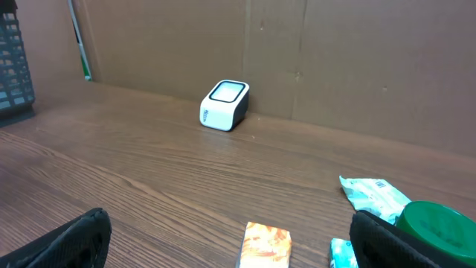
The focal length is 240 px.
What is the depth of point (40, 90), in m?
0.823
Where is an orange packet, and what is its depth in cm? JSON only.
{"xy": [266, 240], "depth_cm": 26.9}
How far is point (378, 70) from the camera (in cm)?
50.6
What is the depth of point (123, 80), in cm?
91.2
